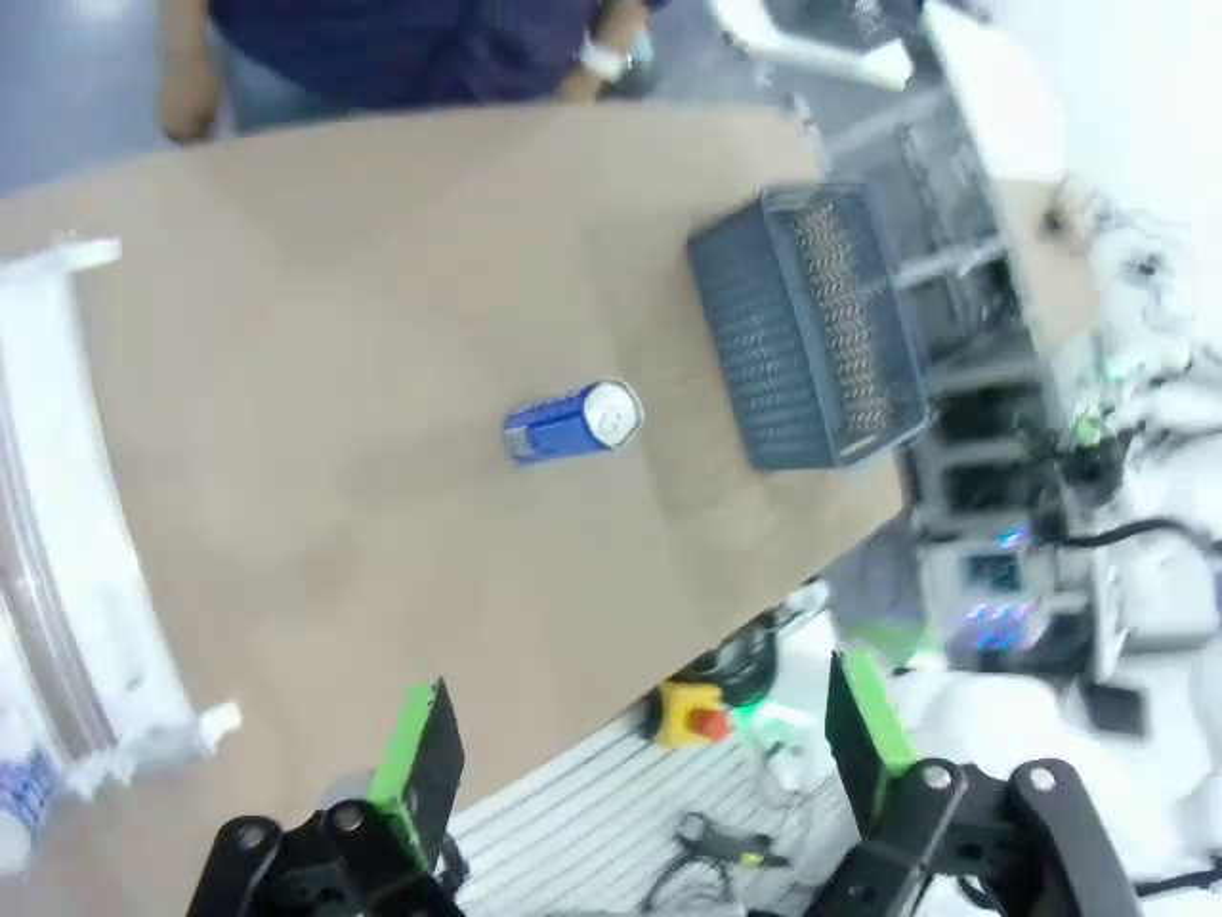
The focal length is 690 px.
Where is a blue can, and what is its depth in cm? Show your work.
Location: (596, 419)
Edge pixels: (563, 393), (583, 453)
Size in the image = √((583 - 563)² + (453 - 393)²) = 63 px
Physical size ≈ 4.8 cm
Depth = focal length × physical size / size in the image = 690 × 4.8 / 63 = 52.6 cm
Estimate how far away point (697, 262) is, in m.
0.732
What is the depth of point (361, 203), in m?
0.518
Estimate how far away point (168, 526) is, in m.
0.421
